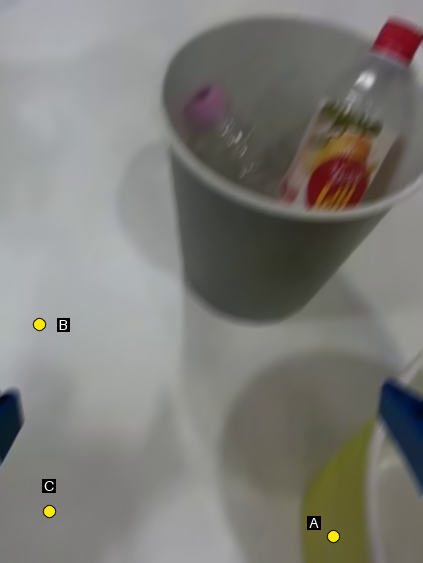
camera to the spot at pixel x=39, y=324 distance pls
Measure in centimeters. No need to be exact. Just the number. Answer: 47
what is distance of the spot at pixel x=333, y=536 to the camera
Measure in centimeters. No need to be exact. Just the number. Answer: 30
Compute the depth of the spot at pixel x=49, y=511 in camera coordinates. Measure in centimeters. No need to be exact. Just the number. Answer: 40
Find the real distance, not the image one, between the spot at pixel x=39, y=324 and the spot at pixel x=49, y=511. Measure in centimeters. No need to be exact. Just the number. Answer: 17
